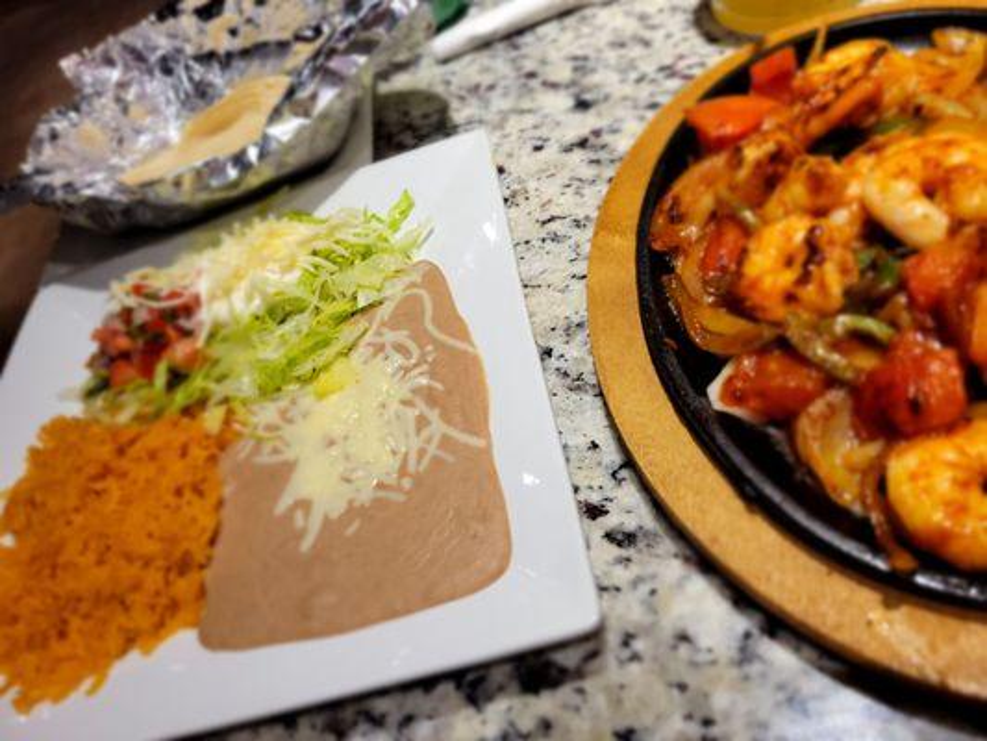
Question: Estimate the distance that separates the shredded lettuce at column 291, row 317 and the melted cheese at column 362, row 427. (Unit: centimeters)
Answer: Roughly 6.8 cm in a straight line.

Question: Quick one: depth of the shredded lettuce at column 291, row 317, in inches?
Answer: It's roughly 15.0 in from the lens.

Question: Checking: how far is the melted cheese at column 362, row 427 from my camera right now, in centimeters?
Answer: Looks like 33.4 cm.

